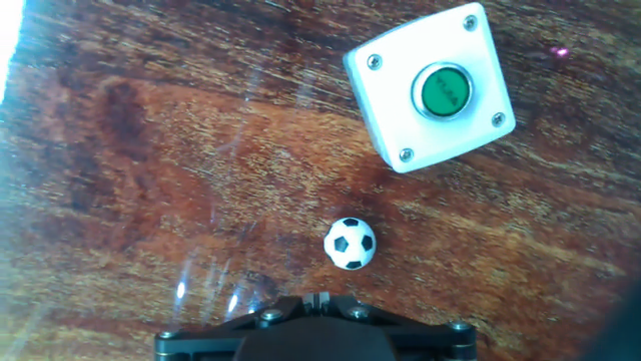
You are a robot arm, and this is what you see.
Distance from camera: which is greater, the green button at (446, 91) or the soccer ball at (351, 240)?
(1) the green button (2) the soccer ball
(2) the soccer ball
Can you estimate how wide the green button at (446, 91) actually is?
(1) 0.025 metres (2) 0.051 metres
(1) 0.025 metres
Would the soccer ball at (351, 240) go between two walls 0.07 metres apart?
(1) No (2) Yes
(2) Yes
